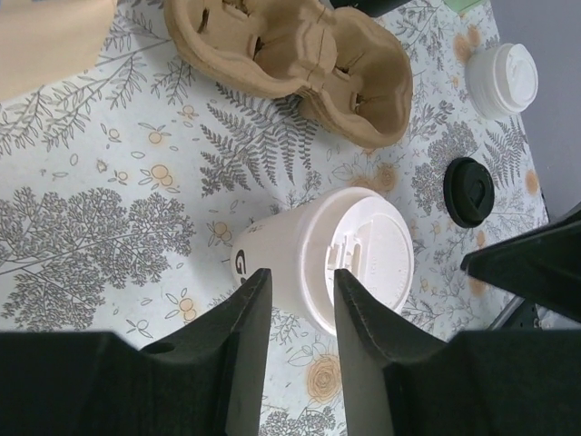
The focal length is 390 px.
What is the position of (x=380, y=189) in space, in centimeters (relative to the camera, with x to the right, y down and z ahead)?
(9.4, -3.0, 40.0)

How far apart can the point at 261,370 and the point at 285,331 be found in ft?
0.687

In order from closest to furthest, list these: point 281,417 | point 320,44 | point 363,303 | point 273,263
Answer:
point 363,303, point 273,263, point 320,44, point 281,417

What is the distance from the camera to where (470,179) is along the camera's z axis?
46.0 centimetres

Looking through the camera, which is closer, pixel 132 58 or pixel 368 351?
pixel 368 351

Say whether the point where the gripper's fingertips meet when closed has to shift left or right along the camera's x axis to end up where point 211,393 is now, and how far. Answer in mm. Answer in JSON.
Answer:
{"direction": "left", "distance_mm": 17}

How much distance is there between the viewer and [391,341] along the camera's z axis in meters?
0.075

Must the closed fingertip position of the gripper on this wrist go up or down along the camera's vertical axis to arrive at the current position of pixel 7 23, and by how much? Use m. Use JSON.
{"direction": "up", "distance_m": 0.101}

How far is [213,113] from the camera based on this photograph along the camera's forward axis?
0.305m

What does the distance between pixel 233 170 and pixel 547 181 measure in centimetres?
61.5

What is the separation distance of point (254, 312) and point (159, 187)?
19.8cm

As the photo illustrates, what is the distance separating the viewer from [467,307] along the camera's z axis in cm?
47.2

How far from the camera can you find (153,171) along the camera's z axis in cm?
27.7

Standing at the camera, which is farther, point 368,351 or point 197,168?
point 197,168

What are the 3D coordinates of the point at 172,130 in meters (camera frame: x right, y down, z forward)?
(-0.085, -0.063, 0.287)

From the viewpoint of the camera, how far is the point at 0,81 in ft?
0.691

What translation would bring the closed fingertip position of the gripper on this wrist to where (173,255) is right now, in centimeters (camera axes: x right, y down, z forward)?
(-8.8, 0.6, 13.2)

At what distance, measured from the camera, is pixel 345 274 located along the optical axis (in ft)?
0.441

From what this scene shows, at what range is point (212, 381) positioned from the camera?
0.200ft

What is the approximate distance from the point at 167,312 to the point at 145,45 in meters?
0.188

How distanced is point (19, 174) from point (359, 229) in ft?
0.658

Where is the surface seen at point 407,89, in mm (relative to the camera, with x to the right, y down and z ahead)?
(105, -115, 346)

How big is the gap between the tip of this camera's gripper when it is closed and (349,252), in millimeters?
66

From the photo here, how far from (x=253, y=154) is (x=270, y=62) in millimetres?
72

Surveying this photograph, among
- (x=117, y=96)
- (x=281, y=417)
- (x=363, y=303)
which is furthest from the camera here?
(x=281, y=417)

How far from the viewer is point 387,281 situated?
22.5 centimetres

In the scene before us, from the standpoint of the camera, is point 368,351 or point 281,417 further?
point 281,417
